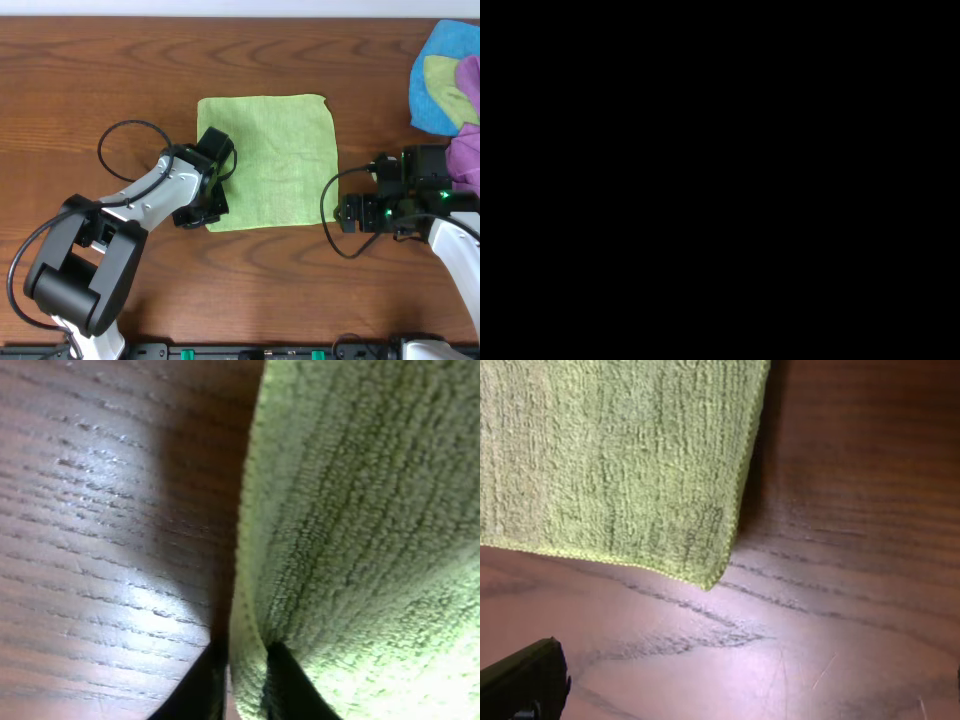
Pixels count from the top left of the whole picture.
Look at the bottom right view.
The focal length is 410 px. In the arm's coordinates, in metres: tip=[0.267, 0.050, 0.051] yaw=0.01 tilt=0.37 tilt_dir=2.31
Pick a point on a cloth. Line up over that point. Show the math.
Cloth: at (560, 424)
Going straight down, the gripper lands at: (800, 588)
Offset right in the picture ≈ -0.104 m
Offset up in the picture ≈ 0.063 m
Picture right, in the arm's axes = (cos(yaw), sin(yaw)) = (cos(0.01), sin(0.01)) = (1.000, 0.010)
Picture up, in the arm's axes = (-sin(yaw), cos(yaw)) = (-0.010, 1.000)
Move = offset right * picture right + offset up * picture up = -0.104 * (1.000, 0.010) + 0.063 * (-0.010, 1.000) = (-0.105, 0.062) m
Target = tip + move = (0.267, 0.050) + (-0.105, 0.062) = (0.162, 0.112) m
Distance to move = sqrt((-0.105)^2 + 0.062^2) = 0.122 m
Lined up before the move (within 0.02 m)? 0.122 >= 0.02, so no
